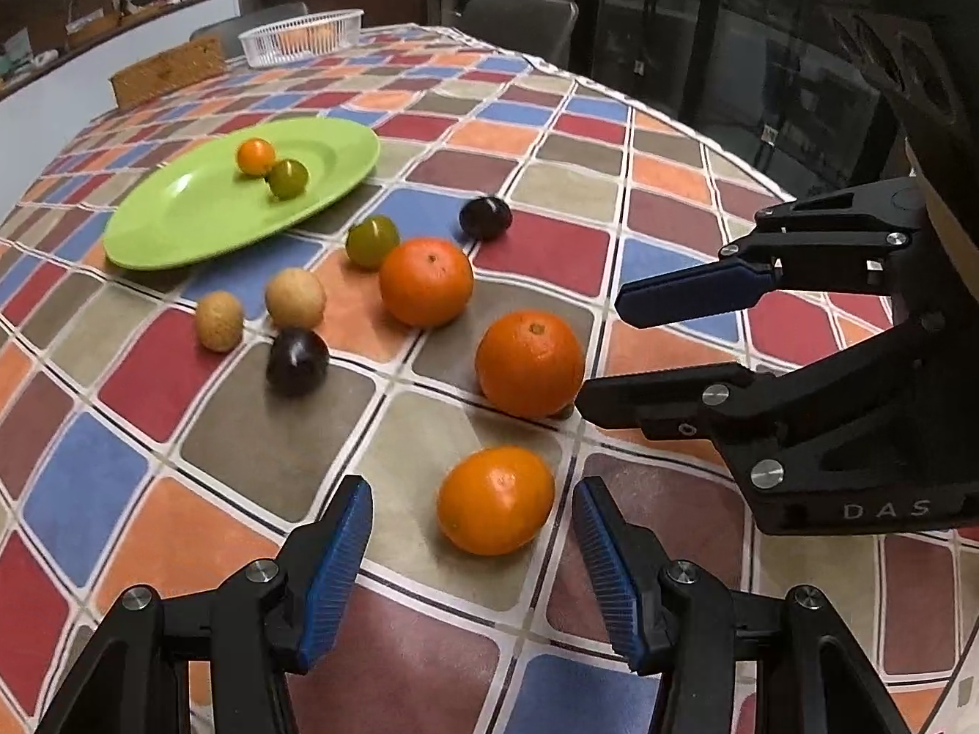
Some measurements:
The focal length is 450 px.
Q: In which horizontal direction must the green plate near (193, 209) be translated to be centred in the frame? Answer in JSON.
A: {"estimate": "right"}
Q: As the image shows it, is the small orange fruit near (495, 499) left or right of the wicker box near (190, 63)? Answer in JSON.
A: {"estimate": "right"}
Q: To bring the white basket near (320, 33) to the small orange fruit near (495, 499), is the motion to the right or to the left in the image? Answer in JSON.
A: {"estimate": "right"}
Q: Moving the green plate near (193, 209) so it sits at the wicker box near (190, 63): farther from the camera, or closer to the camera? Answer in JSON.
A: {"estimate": "farther"}
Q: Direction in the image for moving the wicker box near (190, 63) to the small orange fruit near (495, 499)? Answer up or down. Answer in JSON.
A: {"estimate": "down"}
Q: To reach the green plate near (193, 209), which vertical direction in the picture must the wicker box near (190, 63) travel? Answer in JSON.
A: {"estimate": "down"}
